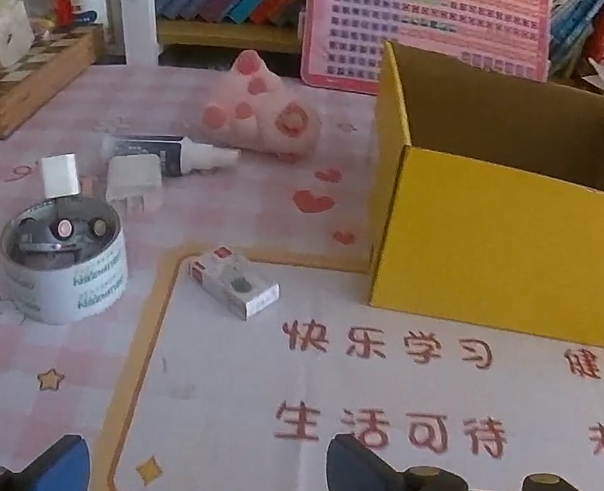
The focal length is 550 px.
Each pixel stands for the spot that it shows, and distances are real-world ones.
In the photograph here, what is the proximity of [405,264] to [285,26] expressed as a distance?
510 millimetres

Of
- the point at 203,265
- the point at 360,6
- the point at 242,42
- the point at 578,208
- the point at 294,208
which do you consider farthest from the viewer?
the point at 242,42

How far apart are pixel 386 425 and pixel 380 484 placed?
0.199 m

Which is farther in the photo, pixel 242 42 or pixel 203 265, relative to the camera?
pixel 242 42

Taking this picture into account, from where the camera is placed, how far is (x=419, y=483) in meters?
0.091

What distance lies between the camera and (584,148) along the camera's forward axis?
48.3cm

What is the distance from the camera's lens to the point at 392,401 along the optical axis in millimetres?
302

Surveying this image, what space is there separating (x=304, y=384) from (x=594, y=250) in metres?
0.199

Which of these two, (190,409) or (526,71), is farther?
(526,71)

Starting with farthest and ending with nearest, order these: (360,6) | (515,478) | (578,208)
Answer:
(360,6) > (578,208) > (515,478)

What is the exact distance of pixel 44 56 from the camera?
583 millimetres

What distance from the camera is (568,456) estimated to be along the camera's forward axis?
0.283 meters

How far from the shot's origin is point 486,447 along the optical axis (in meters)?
0.283

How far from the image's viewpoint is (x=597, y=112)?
0.461 metres

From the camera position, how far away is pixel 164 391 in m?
0.288

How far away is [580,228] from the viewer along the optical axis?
0.302 meters

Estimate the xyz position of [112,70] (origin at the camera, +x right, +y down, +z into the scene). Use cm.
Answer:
(-23.9, -23.6, 66.6)

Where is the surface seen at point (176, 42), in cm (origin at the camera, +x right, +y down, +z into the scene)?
(-16.0, -27.9, 70.0)

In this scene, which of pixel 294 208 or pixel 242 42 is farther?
pixel 242 42

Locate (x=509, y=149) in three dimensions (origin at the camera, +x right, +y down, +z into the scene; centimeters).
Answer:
(20.1, -9.5, 49.9)

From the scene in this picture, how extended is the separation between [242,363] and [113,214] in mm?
129

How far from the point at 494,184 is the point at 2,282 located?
32.2 centimetres

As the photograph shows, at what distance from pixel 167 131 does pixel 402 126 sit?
0.978 ft
